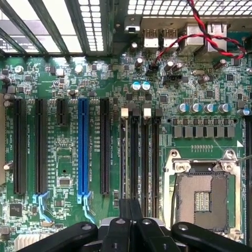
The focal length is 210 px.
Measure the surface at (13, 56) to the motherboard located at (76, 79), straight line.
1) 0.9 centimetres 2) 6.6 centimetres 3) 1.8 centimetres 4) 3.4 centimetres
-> 2
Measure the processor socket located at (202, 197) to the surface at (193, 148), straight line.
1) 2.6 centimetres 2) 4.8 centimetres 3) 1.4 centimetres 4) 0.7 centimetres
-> 2
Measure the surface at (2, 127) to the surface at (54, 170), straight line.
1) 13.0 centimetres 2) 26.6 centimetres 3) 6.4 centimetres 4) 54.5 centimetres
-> 3
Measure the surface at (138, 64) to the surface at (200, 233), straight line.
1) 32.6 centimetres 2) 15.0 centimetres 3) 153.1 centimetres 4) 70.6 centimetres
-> 2
